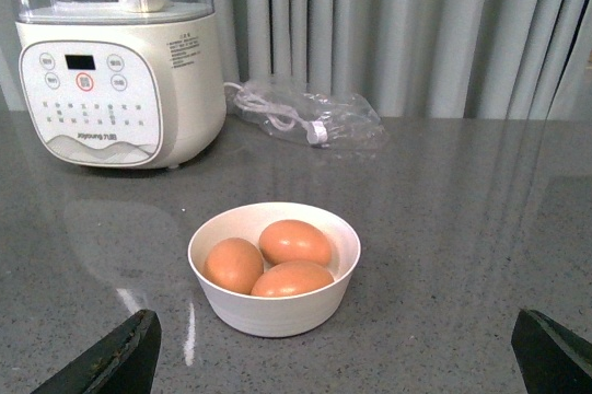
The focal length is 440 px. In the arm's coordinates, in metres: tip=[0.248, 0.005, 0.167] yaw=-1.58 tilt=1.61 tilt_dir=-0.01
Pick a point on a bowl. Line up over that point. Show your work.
Bowl: at (296, 314)
Spot straight below the gripper: below the image
Offset right in the image: about -0.010 m
Offset up in the image: about 0.133 m
Image right, in the arm's axes = (cos(yaw), sin(yaw)) = (cos(-1.58), sin(-1.58)) = (-0.009, -1.000)
Image up, in the arm's axes = (-sin(yaw), cos(yaw)) = (1.000, -0.009)
Move = offset right * image right + offset up * image up = -0.010 * (-0.009, -1.000) + 0.133 * (1.000, -0.009) = (0.133, 0.009) m
Target = tip + move = (0.248, 0.005) + (0.133, 0.009) = (0.381, 0.014) m
Length of the move = sqrt(0.133^2 + 0.009^2) = 0.133 m
Lined up before moving (within 0.02 m)? 0.133 >= 0.02, so no
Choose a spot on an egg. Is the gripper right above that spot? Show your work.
Egg: at (288, 240)
Spot straight below the gripper: below the image
Offset right in the image: about -0.015 m
Offset up in the image: about 0.202 m
Image right, in the arm's axes = (cos(yaw), sin(yaw)) = (cos(-1.58), sin(-1.58)) = (-0.009, -1.000)
Image up, in the arm's axes = (-sin(yaw), cos(yaw)) = (1.000, -0.009)
Move = offset right * image right + offset up * image up = -0.015 * (-0.009, -1.000) + 0.202 * (1.000, -0.009) = (0.202, 0.013) m
Target = tip + move = (0.248, 0.005) + (0.202, 0.013) = (0.450, 0.018) m
Length of the move = sqrt(0.202^2 + 0.013^2) = 0.202 m
Lined up (within 0.02 m)? 0.202 >= 0.02, so no
